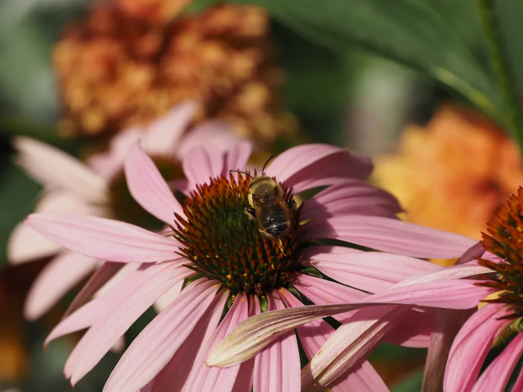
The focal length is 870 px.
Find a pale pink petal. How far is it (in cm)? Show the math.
Location: (390, 237)
Edge pixels: (307, 224), (470, 246)
Span in the image = √((470 − 307)² + (246 − 224)²) = 164 px
Real span ≈ 3.1 cm
Depth = focal length × real span ÷ span in the image = 870 × 3.1 ÷ 164 = 16.4 cm
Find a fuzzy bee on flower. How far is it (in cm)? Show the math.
Location: (269, 205)
Edge pixels: (257, 176), (282, 247)
Span in the image = √((282 − 257)² + (247 − 176)²) = 75 px
Real span ≈ 1.5 cm
Depth = focal length × real span ÷ span in the image = 870 × 1.5 ÷ 75 = 17.4 cm
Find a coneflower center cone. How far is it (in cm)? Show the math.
Location: (234, 239)
Edge pixels: (187, 199), (286, 284)
Span in the image = √((286 − 187)² + (284 − 199)²) = 130 px
Real span ≈ 2.6 cm
Depth = focal length × real span ÷ span in the image = 870 × 2.6 ÷ 130 = 17.4 cm
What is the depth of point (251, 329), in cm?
14.4
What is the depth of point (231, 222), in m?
0.18
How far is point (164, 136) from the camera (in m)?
0.26
